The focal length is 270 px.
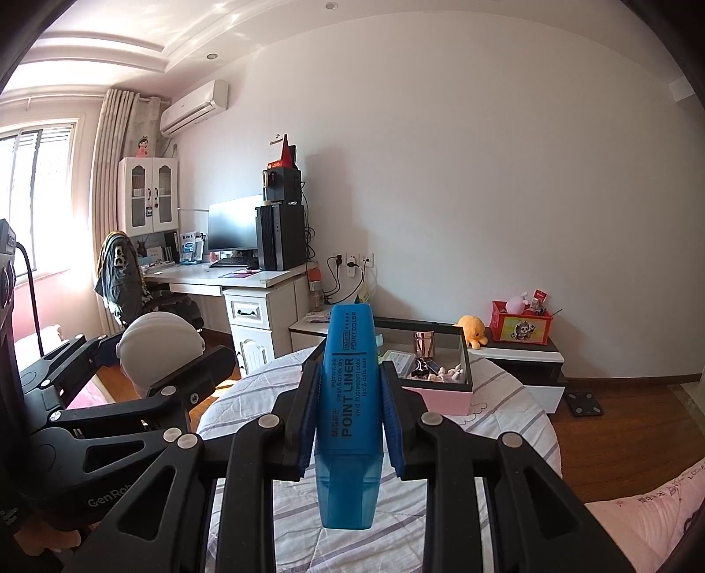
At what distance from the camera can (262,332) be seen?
1.353 metres

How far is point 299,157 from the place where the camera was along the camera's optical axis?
1.596 metres

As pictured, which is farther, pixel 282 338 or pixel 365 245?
pixel 365 245

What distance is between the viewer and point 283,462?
0.064 meters

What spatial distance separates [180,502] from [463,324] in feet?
4.489

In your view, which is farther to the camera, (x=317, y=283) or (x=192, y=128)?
(x=192, y=128)

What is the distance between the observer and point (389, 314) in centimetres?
167.8

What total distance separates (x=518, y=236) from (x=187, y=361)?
5.322ft

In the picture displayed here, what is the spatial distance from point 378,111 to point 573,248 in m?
1.432

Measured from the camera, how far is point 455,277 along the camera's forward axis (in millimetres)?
1481

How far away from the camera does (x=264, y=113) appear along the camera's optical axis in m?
1.585

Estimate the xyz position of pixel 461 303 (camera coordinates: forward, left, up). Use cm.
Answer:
(150.5, -67.0, -0.6)

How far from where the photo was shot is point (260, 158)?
1690 millimetres

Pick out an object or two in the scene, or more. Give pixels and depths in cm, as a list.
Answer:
- black tower [279, 235]: 140.3 cm
- monitor [231, 227]: 171.2 cm
- low cabinet [520, 357]: 109.9 cm
- blue highlighter [350, 396]: 10.0 cm

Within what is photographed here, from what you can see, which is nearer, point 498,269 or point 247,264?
point 498,269

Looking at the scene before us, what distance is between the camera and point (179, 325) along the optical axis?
4.52 inches

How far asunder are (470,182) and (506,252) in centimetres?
44.5

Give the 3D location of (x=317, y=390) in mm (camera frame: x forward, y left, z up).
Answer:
(99, 12, -34)
